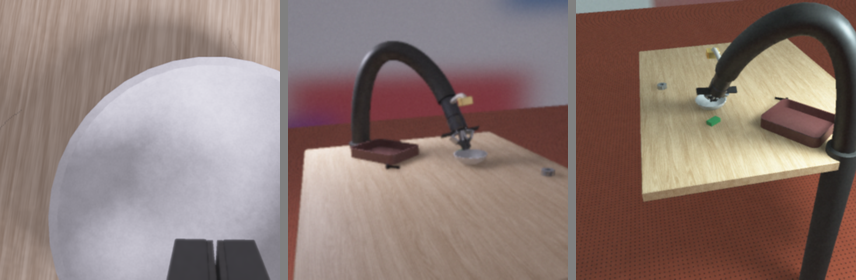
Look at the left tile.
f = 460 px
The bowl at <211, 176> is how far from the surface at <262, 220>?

About 2.5 cm

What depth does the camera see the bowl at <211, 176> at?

About 17.2 cm

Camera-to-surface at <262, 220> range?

About 16.5 cm

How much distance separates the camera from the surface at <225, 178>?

About 17.1 cm

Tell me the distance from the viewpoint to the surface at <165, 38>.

About 19.3 cm

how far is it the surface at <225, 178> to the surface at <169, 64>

About 4.8 cm

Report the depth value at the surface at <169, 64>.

About 15.8 cm

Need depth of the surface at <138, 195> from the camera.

About 17.5 cm

